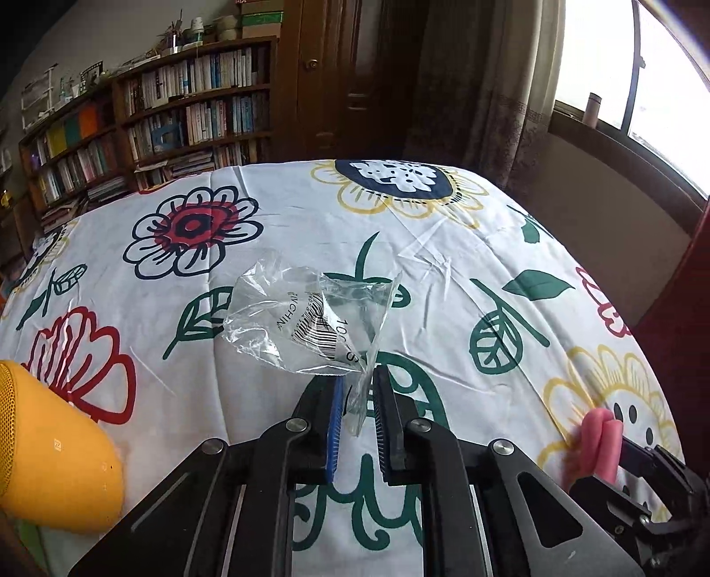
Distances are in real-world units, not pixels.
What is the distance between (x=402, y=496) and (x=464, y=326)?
0.116 metres

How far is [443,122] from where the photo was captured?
1.157 meters

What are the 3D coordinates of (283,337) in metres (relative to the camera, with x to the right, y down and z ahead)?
(-0.039, 0.020, 0.143)

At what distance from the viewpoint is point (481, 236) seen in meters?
0.256

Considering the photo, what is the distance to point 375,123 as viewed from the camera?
1.421 metres

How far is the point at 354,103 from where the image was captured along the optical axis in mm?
1303

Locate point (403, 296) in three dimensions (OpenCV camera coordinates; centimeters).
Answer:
(3.3, -0.3, 18.7)

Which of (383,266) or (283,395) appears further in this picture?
(383,266)

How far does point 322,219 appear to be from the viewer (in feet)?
0.790

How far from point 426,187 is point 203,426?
0.333 m

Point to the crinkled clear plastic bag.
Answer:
[306, 320]

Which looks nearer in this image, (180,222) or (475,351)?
(475,351)

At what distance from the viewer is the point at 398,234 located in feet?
0.780

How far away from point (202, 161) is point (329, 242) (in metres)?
1.344

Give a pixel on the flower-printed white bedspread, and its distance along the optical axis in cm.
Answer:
(275, 249), 20.7 cm

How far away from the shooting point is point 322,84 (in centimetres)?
115.9

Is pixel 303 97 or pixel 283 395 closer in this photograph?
pixel 283 395

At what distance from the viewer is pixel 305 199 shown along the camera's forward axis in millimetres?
261

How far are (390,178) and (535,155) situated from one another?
3.463 ft
